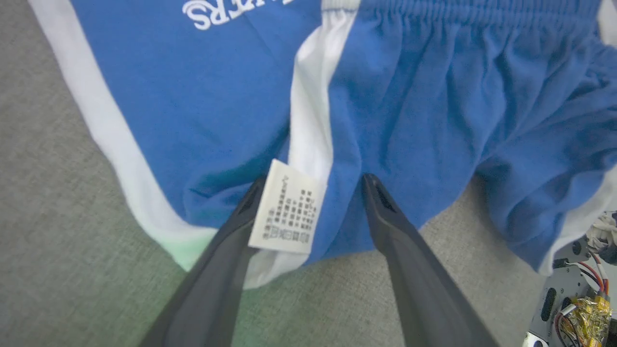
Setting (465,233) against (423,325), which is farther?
(465,233)

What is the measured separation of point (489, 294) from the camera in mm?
130

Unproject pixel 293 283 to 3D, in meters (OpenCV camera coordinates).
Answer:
(-0.006, 0.050, 0.098)

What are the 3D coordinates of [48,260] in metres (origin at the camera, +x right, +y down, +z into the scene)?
(-0.088, 0.033, 0.075)

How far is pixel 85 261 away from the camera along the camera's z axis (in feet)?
0.263

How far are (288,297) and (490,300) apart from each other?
0.121 metres

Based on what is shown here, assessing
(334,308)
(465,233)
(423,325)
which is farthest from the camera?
(465,233)

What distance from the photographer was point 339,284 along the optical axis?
0.102m

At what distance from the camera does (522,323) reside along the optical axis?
14.0cm

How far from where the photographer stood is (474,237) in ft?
0.425

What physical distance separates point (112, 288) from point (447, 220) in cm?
15.2

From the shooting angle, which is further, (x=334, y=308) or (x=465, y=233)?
(x=465, y=233)

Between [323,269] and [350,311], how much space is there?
0.022 metres

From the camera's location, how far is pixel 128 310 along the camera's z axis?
8.0 cm

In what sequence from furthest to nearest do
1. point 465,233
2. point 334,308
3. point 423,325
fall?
point 465,233 → point 334,308 → point 423,325

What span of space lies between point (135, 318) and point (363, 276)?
90mm

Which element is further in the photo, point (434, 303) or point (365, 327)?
point (365, 327)

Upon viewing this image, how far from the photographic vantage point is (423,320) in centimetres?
5.4

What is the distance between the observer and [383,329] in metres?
0.104

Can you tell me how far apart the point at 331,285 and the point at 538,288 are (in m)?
0.153

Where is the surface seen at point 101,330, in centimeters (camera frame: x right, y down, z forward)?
(-7.0, 5.8, 7.5)

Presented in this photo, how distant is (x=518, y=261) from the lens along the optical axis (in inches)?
5.49
